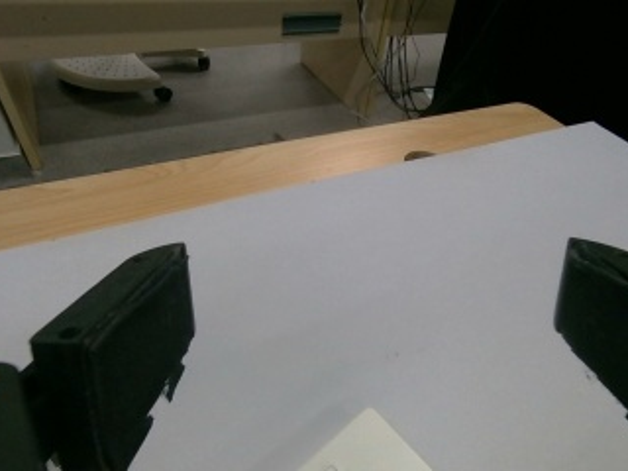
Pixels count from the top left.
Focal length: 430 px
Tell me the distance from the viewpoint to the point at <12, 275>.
0.28 m
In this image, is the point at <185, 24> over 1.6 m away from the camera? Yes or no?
No
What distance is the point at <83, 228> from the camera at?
0.34 m
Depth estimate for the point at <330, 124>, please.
1.68 m
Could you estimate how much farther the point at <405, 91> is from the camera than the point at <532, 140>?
1.26 m
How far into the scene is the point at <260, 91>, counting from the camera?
1.82 m
